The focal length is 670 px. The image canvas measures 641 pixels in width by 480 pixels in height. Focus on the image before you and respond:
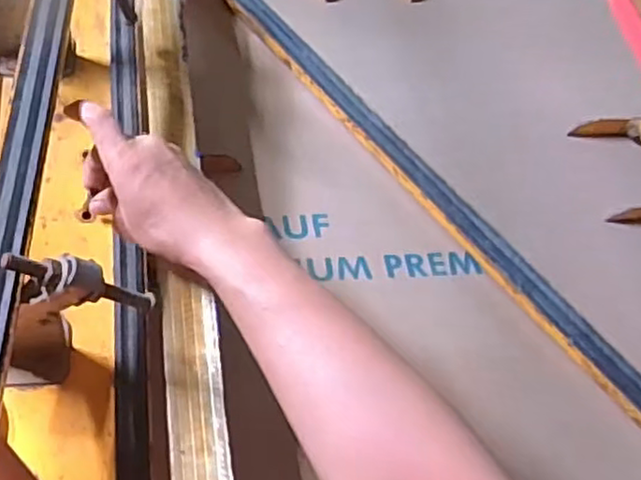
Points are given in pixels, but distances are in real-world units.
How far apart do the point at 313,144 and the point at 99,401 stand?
338 mm

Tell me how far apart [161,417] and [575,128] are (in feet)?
1.725

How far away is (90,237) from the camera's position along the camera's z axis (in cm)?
51.6

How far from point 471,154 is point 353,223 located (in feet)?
0.513

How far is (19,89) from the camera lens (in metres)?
0.421

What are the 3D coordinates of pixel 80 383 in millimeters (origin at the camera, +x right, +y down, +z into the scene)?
(-175, 104, 463)

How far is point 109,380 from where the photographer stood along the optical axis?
46.9 centimetres

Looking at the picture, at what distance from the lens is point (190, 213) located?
431 mm

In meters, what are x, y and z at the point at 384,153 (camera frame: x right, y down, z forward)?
(0.054, -0.085, 0.684)

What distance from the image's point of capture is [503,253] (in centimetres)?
65.6

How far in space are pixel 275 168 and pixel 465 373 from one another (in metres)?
0.251

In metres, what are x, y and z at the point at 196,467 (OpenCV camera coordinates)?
(-0.086, 0.152, 0.445)

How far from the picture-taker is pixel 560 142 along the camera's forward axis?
0.755 meters

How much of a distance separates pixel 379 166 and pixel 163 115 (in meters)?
0.222

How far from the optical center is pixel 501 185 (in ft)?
2.378

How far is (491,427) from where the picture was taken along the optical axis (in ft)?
2.053

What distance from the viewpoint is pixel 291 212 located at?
64.5 centimetres
